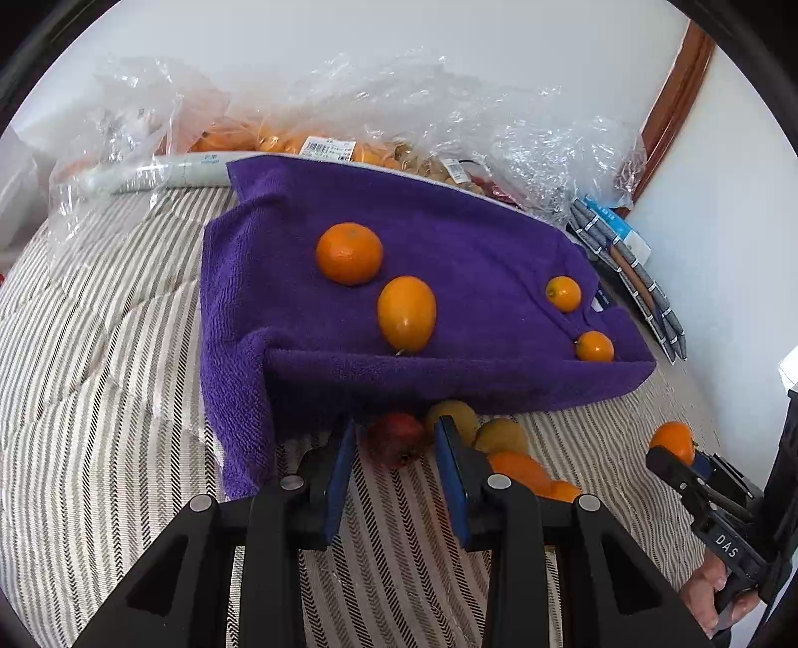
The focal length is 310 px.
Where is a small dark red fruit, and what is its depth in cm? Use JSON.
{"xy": [397, 439], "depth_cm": 11.9}
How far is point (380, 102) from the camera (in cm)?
29.5
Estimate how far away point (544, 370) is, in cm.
14.5
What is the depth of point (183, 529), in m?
0.05
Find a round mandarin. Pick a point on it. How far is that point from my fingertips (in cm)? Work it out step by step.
Where the fingertips would meet: pixel (394, 424), depth ≈ 13.1 cm
Round mandarin: pixel (349, 253), depth ≈ 16.4 cm
Ahead = object depth − fingertip depth = 16.4 − 13.1 = 3.3 cm
Right of the fingertips ≈ -2.5 cm
Down from the fingertips ≈ -8.5 cm
Straight-line distance = √(ahead² + right² + down²) = √(3.3² + (-2.5)² + (-8.5)²) = 9.5 cm
